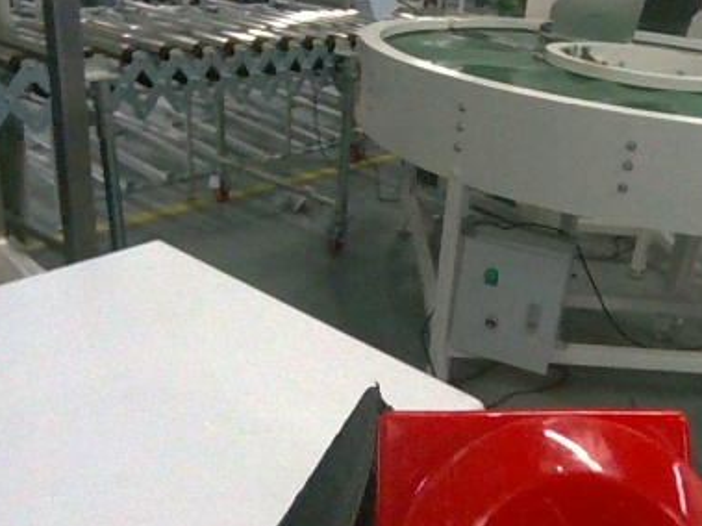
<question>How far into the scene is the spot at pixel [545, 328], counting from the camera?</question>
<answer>173.5 cm</answer>
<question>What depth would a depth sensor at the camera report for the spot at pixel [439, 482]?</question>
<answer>6.9 cm</answer>
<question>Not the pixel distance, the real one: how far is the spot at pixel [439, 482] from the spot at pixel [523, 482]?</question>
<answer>0.9 cm</answer>
